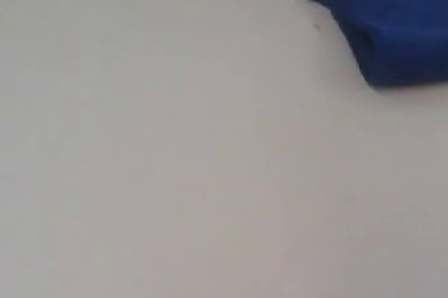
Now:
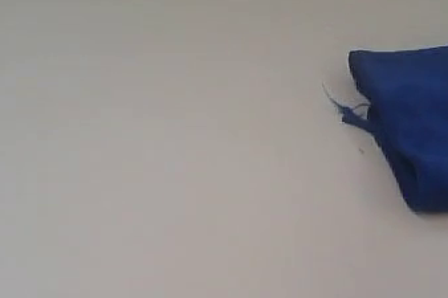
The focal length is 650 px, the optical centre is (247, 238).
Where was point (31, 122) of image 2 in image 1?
out of view
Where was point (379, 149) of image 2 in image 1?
[336, 23]
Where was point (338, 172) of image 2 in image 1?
[293, 50]
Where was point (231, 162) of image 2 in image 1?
[178, 44]
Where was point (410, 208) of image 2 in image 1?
[369, 84]
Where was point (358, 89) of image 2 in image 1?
out of view
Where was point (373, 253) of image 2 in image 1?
[330, 133]
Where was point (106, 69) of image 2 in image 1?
out of view
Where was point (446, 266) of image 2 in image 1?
[405, 142]
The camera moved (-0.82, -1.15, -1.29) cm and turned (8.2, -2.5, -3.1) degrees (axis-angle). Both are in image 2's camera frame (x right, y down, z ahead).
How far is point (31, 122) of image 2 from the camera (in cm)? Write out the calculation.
Same point in image 1: out of view, so can't triangulate
Estimated depth ≈ 45.1 cm
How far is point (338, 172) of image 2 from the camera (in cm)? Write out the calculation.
Same point in image 1: (293, 50)
Lens distortion: small
Corrected for the turn = (293, 50) rotated by (-8.2, 2.5, 3.1) degrees = (327, 150)
Disparity in y = 150 − 172 = -22 px
Pixels from centre = 150 − 238 = -88 px
Depth = (focal length × move down − pixels from centre × move ahead) ÷ disparity = (650 × (-1.15) − (-88) × (-1.29)) ÷ (-22) = (-747.5 − 113.52) ÷ (-22) = -861.02 ÷ (-22) = 39.1 cm
